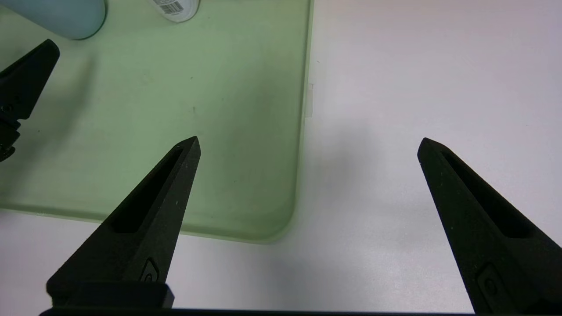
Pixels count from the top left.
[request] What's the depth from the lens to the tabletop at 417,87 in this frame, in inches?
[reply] 9.8 in.
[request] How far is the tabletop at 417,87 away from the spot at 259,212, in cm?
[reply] 17.5 cm.
